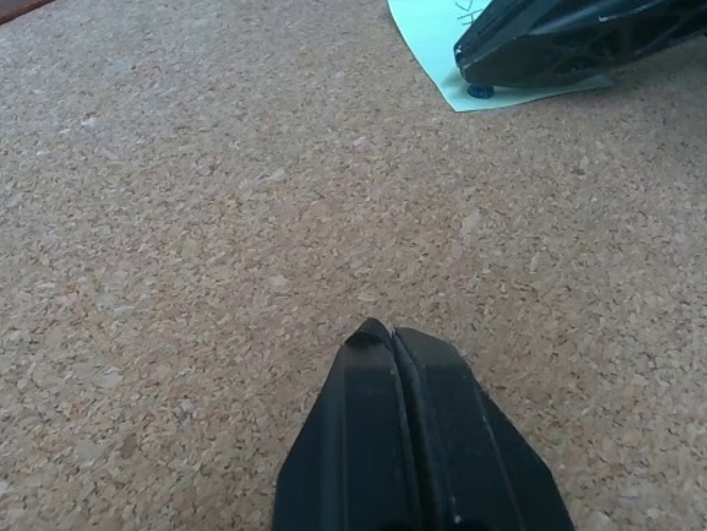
Q1. What is the depth value of the small blue pushpin at <479, 90>?
A1. 0.170m from the camera.

Q2. What is the depth value of the spot at pixel <662, 255>?
A2. 0.127m from the camera.

Q3. What is the depth value of the spot at pixel <415, 527>?
A3. 0.059m from the camera.

Q4. What is the depth value of the spot at pixel <153, 447>?
A4. 0.094m from the camera.

